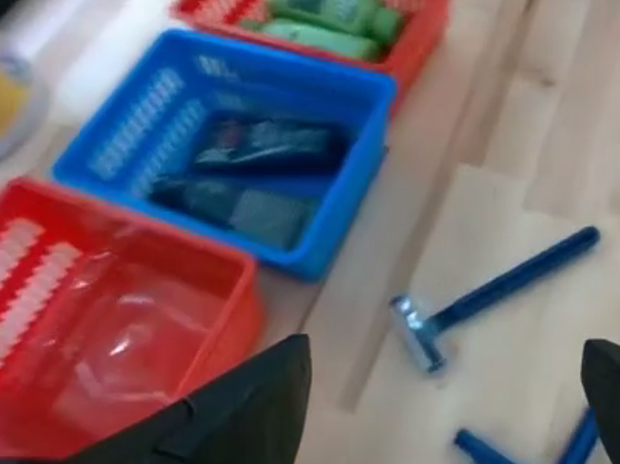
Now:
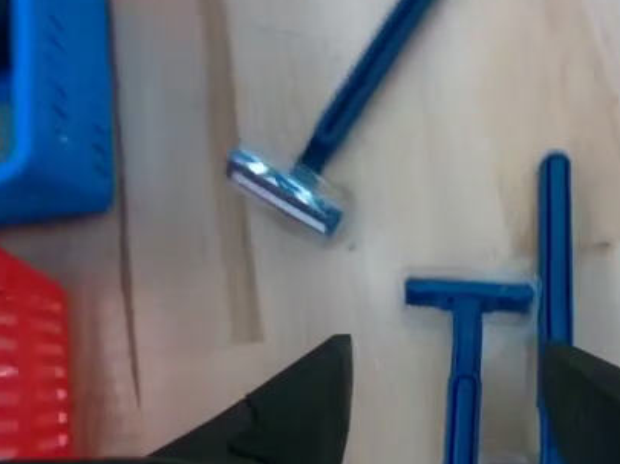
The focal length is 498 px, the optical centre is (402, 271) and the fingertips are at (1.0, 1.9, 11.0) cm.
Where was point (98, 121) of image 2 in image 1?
[337, 232]
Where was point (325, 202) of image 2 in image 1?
[437, 350]
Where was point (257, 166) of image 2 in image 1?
[405, 306]
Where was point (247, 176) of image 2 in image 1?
[396, 311]
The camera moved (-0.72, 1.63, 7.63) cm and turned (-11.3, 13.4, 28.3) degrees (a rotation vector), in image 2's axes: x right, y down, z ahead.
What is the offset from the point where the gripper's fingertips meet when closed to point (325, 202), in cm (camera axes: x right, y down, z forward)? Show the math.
Same point in image 1: (437, 350)
Lens distortion: small
Without the rotation = (437, 350) rotated by (11.3, -13.4, -28.3) degrees = (334, 257)
Parallax in y = 257 − 202 = 55 px
Pixels from centre = 257 − 271 = -14 px
Depth = (focal length × move down − pixels from centre × move ahead) ÷ parallax = (498 × 1.63 − (-14) × 7.63) ÷ 55 = (811.74 − (-106.82)) ÷ 55 = 918.56 ÷ 55 = 16.7 cm
Right of the camera = (x − centre x) × depth ÷ focal length = (325 − 402) × 16.7 ÷ 498 = -2.6 cm
Down from the camera = (y − centre y) × depth ÷ focal length = (202 − 271) × 16.7 ÷ 498 = -2.3 cm
From the fingertips = (right, down, depth) − fingertips = (-2.6, -2.3, 16.7) − (1.0, 1.9, 11.0) = (-3.6, -4.2, 5.7) cm
Between the fingers? no
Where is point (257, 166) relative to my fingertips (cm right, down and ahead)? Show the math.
Same point in image 1: (405, 306)
Lens distortion: small
Without the rotation = (405, 306) rotated by (11.3, -13.4, -28.3) degrees = (283, 234)
Parallax in y = 234 − 166 = 68 px
Pixels from centre = 234 − 271 = -37 px
Depth = (focal length × move down − pixels from centre × move ahead) ÷ parallax = (498 × 1.63 − (-37) × 7.63) ÷ 68 = (811.74 − (-282.31)) ÷ 68 = 1094.05 ÷ 68 = 16.1 cm
Right of the camera = (x − centre x) × depth ÷ focal length = (257 − 402) × 16.1 ÷ 498 = -4.7 cm
Down from the camera = (y − centre y) × depth ÷ focal length = (166 − 271) × 16.1 ÷ 498 = -3.4 cm
From the fingertips = (right, down, depth) − fingertips = (-4.7, -3.4, 16.1) − (1.0, 1.9, 11.0) = (-5.7, -5.3, 5.1) cm
Between the fingers? no
